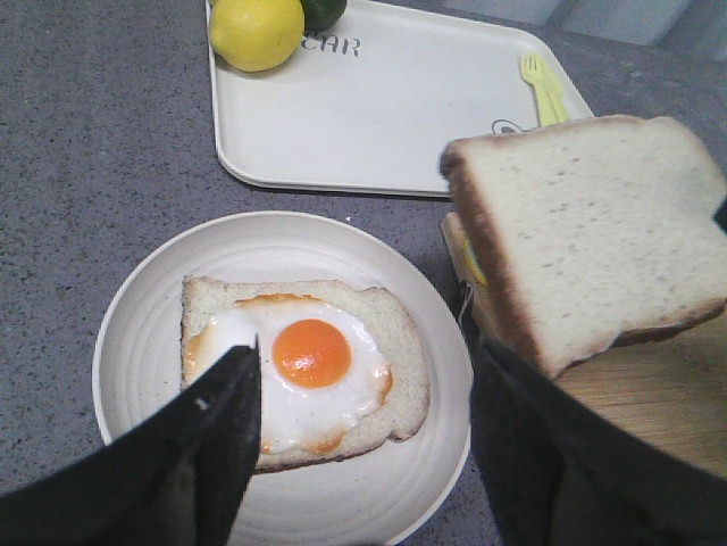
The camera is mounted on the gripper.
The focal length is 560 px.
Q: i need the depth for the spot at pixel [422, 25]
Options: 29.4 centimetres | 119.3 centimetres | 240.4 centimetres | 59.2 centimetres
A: 59.2 centimetres
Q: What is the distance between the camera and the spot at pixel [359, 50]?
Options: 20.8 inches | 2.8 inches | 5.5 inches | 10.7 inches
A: 20.8 inches
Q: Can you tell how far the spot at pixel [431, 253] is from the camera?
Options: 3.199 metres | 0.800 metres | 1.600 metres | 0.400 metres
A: 0.400 metres
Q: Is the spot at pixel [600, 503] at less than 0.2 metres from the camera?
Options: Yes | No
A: Yes
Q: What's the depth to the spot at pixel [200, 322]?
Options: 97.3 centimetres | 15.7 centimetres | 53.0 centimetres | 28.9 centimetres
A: 28.9 centimetres
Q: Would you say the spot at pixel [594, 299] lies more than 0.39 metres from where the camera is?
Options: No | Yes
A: No
